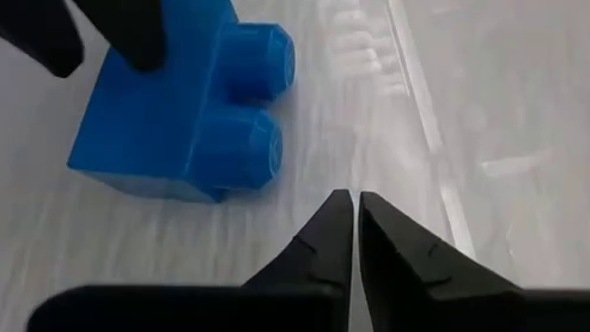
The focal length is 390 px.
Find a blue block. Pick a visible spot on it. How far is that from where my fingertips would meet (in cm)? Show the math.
Where the fingertips would meet: at (350, 215), depth ≈ 10.9 cm
Blue block: at (177, 140), depth ≈ 11.4 cm
Ahead = object depth - fingertip depth = 11.4 - 10.9 = 0.5 cm
Right of the fingertips ≈ -5.0 cm
Down from the fingertips ≈ -2.1 cm
Total distance = sqrt(ahead^2 + right^2 + down^2) = sqrt(0.5^2 + (-5.0)^2 + (-2.1)^2) = 5.4 cm
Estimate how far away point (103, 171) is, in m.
0.114
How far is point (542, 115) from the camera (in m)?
0.137
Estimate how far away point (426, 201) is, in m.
0.131
